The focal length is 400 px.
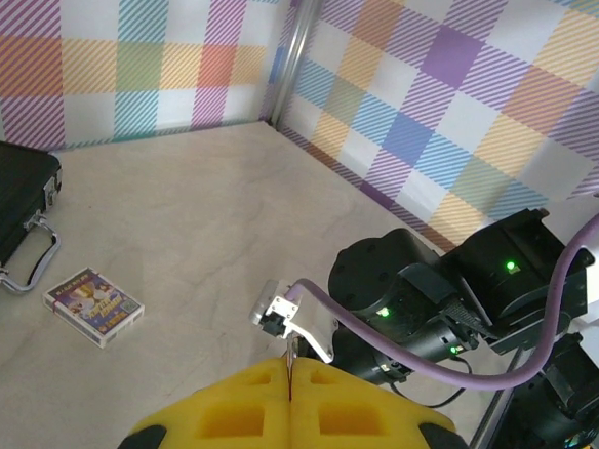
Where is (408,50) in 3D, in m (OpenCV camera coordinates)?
(0.216, -0.343, 0.802)

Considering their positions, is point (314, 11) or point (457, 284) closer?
point (457, 284)

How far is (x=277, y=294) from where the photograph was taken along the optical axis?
33.6cm

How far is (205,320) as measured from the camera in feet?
1.577

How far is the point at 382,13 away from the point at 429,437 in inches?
35.22

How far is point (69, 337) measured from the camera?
40.5cm

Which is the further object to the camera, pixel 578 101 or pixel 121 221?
pixel 578 101

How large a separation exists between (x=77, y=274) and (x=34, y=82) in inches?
13.11

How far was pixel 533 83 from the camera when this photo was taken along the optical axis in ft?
2.257

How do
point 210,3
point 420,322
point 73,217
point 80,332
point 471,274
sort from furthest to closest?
point 210,3
point 73,217
point 80,332
point 471,274
point 420,322

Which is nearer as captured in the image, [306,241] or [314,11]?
[306,241]

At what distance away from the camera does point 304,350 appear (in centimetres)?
36.6

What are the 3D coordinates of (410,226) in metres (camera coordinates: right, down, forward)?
(0.246, 0.004, 0.902)

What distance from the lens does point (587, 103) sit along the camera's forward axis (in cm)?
65.0

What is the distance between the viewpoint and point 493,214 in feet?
2.573

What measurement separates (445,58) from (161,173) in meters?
0.563

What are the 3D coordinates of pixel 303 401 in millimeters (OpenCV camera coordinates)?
(1, 31, 71)

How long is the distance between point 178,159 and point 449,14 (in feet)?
1.836

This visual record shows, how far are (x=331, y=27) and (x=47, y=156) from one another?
0.650m

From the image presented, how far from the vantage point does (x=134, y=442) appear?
5.9 centimetres

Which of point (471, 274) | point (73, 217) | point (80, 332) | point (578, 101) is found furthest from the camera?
point (578, 101)

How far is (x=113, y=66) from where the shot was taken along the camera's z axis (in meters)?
0.660

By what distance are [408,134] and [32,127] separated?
2.267 feet
